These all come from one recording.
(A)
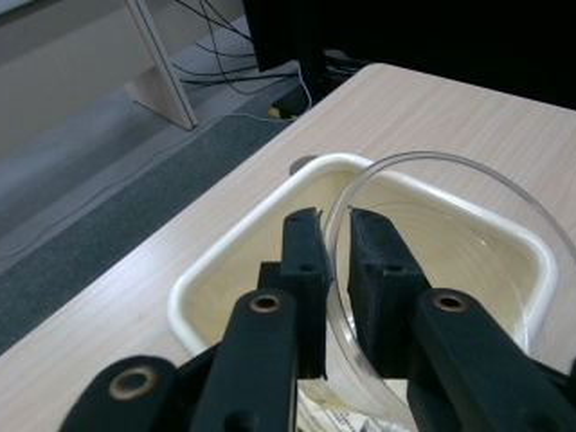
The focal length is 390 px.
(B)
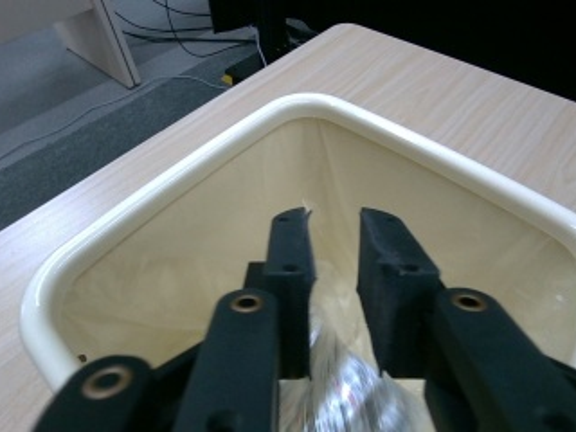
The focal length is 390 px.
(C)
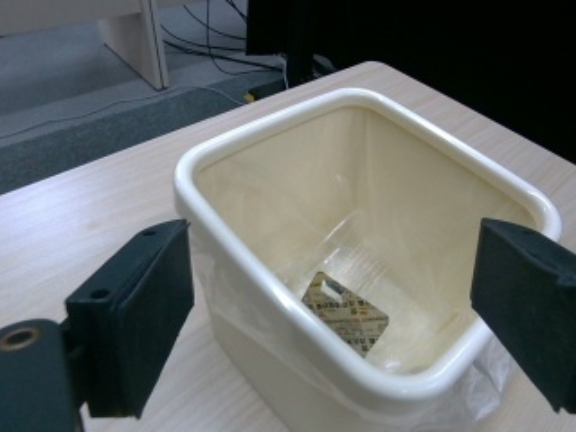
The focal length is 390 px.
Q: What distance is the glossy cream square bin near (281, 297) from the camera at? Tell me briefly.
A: Somewhere near 15 cm.
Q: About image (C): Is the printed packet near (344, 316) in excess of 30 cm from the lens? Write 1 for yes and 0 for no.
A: 0
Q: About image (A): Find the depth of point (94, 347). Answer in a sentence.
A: I'd say 38 cm.
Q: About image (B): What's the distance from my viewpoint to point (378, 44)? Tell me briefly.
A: Looks like 50 cm.
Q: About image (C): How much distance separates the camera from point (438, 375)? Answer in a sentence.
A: Point (438, 375) sits about 14 cm away.
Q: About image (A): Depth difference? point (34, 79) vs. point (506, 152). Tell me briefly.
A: About 89 cm further away.
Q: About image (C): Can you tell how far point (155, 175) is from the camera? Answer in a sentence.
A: Its depth is about 41 cm.
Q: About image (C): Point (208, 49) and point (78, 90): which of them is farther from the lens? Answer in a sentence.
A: Point (208, 49) lies farther out.
